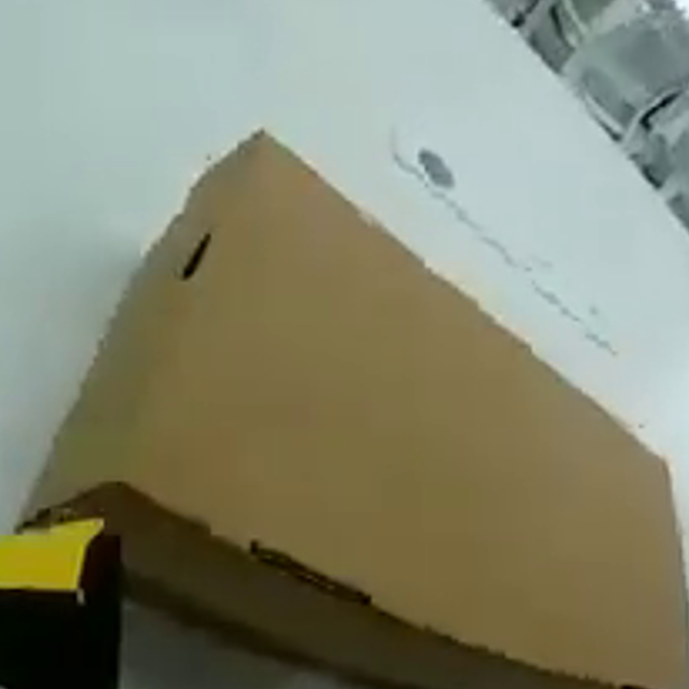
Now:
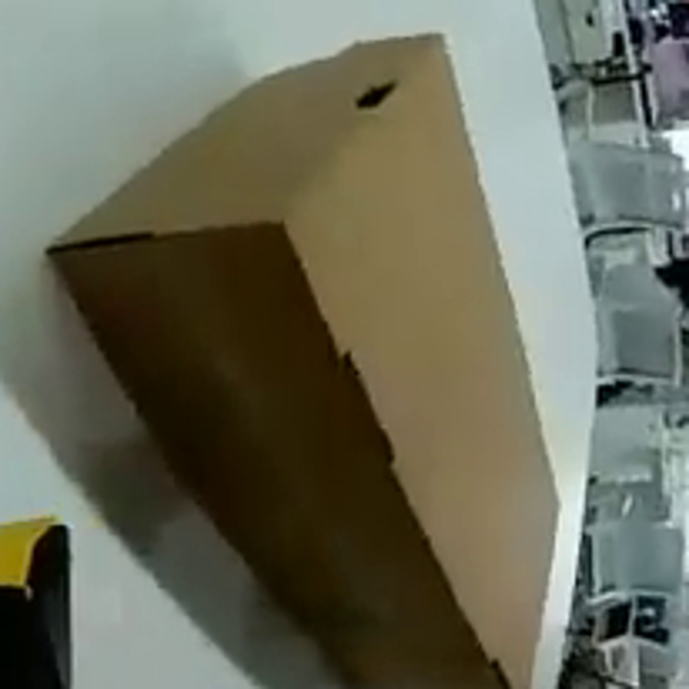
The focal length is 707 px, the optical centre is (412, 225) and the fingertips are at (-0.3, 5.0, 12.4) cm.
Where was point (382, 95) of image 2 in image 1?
[199, 256]
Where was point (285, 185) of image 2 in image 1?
[130, 412]
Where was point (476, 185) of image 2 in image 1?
[382, 240]
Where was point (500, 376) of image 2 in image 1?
[516, 392]
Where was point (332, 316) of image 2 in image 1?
[221, 525]
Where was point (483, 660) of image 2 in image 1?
out of view
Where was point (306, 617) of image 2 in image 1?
out of view
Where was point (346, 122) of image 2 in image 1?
[177, 303]
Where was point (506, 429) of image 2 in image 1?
[552, 437]
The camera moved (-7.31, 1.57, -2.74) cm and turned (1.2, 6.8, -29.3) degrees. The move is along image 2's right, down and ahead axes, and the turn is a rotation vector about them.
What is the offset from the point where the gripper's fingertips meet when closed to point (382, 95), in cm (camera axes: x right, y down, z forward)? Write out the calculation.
Match in image 1: (199, 256)
Lens distortion: small
Without the rotation = (199, 256) rotated by (-1.2, -6.8, 29.3) degrees = (116, 137)
Shift in x = 116 - 382 = -266 px
Pixels from centre = 116 - 412 = -296 px
Depth = (focal length * move right - pixels from centre * move ahead) / shift = (707 * (-7.31) - (-296) * (-2.74)) / (-266) = (-5168.17 - 811.04) / (-266) = -5979.21 / (-266) = 22.5 cm
Right of the camera = (x - centre x) * depth / focal length = (382 - 412) * 22.5 / 707 = -1.0 cm
Down from the camera = (y - centre y) * depth / focal length = (95 - 225) * 22.5 / 707 = -4.1 cm
From the fingertips = (right, down, depth) - fingertips = (-1.0, -4.1, 22.5) - (-0.3, 5.0, 12.4) = (-0.7, -9.1, 10.1) cm
Between the fingers? no
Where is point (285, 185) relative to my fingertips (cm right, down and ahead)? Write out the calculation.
Match in image 1: (130, 412)
Lens distortion: too large to triangulate
Estimated depth ~ 17.8 cm
Right of the camera = (x - centre x) * depth / focal length = (285 - 412) * 17.8 / 707 = -3.2 cm
Down from the camera = (y - centre y) * depth / focal length = (185 - 225) * 17.8 / 707 = -1.0 cm
From the fingertips = (right, down, depth) - fingertips = (-3.2, -1.0, 17.8) - (-0.3, 5.0, 12.4) = (-2.9, -6.0, 5.4) cm
Between the fingers? no
